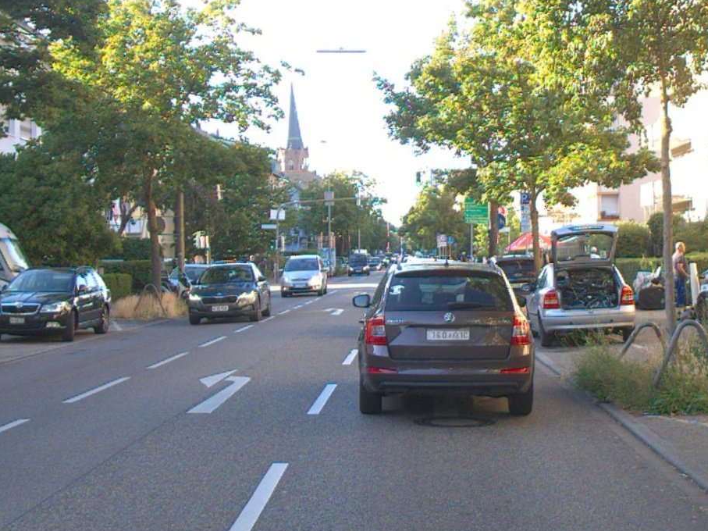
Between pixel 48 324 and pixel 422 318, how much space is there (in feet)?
52.6

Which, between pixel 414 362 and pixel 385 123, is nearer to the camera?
pixel 414 362

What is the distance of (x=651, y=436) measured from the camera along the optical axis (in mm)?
10866

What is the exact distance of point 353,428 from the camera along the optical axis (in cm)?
1161

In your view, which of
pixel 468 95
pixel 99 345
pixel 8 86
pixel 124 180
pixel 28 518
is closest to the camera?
pixel 28 518

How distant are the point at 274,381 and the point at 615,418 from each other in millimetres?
5194

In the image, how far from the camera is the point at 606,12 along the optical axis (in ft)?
45.5

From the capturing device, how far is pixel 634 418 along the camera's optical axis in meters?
12.0

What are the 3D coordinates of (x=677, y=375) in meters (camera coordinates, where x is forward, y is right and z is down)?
(13.15, 3.42, 1.11)

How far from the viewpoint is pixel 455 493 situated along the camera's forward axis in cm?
832

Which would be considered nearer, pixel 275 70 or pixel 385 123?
pixel 275 70

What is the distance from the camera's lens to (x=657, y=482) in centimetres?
867

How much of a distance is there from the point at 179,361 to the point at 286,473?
36.7 feet

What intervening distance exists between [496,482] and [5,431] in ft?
17.3

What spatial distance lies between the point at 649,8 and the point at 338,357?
8.24m

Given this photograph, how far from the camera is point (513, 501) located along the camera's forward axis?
8062mm

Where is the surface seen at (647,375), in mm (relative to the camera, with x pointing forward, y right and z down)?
(13172, 3098, 1110)

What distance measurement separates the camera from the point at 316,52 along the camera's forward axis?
41.7 meters

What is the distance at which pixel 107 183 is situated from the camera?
33445mm

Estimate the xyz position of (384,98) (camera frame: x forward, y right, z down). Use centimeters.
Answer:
(4634, 113, -586)

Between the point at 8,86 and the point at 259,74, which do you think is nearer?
the point at 8,86

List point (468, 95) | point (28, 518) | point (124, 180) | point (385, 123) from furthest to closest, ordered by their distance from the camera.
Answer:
point (385, 123) > point (124, 180) > point (468, 95) > point (28, 518)

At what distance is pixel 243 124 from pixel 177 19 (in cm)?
393
